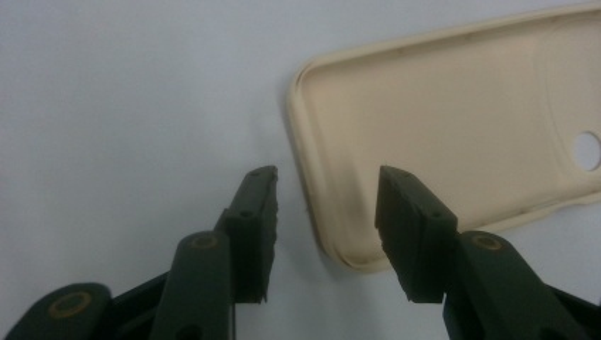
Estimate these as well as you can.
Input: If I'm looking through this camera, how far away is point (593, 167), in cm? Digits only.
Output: 14.3
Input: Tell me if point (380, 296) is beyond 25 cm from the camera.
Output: no
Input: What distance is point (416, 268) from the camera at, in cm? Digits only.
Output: 7.2
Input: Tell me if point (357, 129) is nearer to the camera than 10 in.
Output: yes
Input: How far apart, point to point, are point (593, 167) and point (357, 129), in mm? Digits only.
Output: 116
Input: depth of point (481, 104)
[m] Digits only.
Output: 0.135
